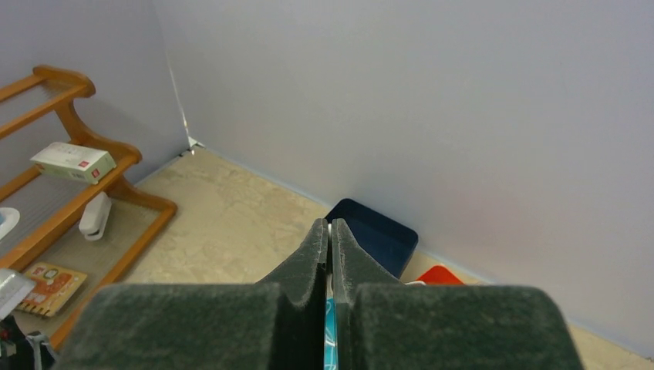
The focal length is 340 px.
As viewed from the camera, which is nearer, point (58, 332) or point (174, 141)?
point (58, 332)

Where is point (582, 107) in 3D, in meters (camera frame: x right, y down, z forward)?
(0.315, -0.105, 0.419)

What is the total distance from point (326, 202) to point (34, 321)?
56.4 centimetres

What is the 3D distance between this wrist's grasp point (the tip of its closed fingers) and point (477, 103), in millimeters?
417

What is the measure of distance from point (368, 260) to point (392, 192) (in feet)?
1.912

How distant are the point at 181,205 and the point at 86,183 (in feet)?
0.659

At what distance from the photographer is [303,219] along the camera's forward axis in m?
0.759

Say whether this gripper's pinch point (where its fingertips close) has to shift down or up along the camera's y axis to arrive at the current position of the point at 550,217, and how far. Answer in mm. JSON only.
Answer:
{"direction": "down", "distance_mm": 28}

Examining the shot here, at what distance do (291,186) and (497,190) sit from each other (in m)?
0.462

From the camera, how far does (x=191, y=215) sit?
74.2cm

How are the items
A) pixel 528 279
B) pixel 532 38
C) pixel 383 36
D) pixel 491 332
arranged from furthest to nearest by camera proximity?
1. pixel 528 279
2. pixel 383 36
3. pixel 532 38
4. pixel 491 332

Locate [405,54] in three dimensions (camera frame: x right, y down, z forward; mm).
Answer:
(106, -201, 491)

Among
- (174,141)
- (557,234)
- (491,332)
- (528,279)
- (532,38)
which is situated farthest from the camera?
(174,141)

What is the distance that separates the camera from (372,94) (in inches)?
22.08

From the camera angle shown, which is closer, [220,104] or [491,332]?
[491,332]

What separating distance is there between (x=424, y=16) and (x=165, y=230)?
0.631 m

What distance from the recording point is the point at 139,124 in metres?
0.792

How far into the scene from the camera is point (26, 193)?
1.811 ft

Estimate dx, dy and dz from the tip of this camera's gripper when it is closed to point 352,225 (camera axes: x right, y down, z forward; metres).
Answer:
(0.045, 0.063, 0.602)

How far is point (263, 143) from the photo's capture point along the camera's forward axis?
786 millimetres

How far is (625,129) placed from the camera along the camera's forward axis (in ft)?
1.342

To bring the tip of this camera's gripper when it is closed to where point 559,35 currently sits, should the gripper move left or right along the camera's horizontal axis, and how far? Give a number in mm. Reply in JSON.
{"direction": "right", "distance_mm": 266}

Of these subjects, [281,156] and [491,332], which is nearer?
[491,332]

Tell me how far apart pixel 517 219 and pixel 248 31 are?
1.906 ft

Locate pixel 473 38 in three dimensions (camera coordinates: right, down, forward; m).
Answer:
(0.184, -0.198, 0.434)

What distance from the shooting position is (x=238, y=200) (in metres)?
0.787

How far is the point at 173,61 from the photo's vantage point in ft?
2.534
